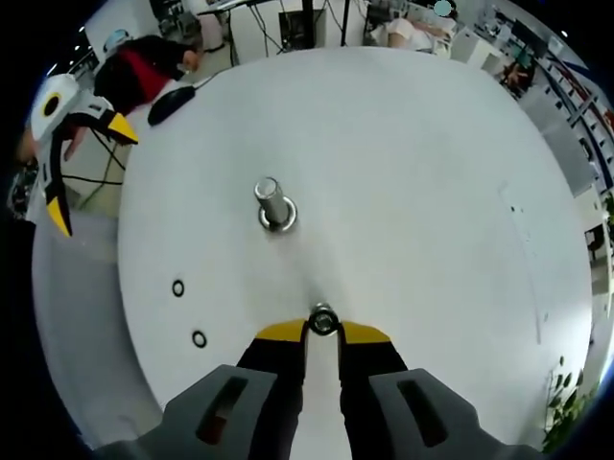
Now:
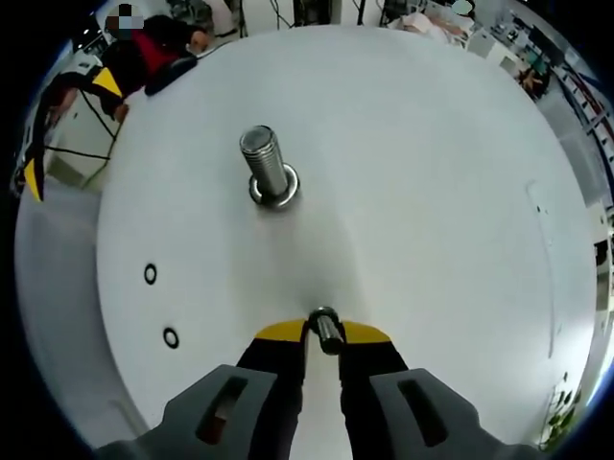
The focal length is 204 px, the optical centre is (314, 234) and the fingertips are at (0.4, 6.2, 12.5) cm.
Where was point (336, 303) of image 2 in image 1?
[333, 304]
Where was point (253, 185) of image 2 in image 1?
[262, 214]
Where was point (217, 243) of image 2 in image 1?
[233, 261]
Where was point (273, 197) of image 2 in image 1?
[278, 224]
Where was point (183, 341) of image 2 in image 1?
[210, 341]
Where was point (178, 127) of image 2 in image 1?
[186, 158]
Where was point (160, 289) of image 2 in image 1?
[188, 300]
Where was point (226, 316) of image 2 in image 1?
[245, 318]
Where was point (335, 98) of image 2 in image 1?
[322, 126]
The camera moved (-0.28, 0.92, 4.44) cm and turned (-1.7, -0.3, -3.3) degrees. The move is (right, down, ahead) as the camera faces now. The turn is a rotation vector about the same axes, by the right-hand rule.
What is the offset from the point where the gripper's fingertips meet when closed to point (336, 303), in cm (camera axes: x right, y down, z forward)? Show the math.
Same point in image 1: (333, 304)
Lens distortion: small
With the camera's turn undone = (333, 304) rotated by (1.7, 0.3, 3.3) degrees = (330, 298)
Shift in x = 330 − 336 = -6 px, too small to triangulate
Depth by eye ≈ 13.5 cm
Right of the camera ≈ 1.5 cm
Down from the camera ≈ 4.8 cm
Offset = (right, down, depth) − fingertips = (1.5, 4.8, 13.5) − (0.4, 6.2, 12.5) = (1.1, -1.4, 1.0) cm
Between the fingers? maybe
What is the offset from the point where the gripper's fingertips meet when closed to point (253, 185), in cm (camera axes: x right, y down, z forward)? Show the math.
Same point in image 1: (262, 214)
Lens distortion: too large to triangulate
Depth by eye ≈ 14.2 cm
Right of the camera ≈ -4.4 cm
Down from the camera ≈ -3.6 cm
Offset = (right, down, depth) − fingertips = (-4.4, -3.6, 14.2) − (0.4, 6.2, 12.5) = (-4.8, -9.8, 1.7) cm
Between the fingers? no
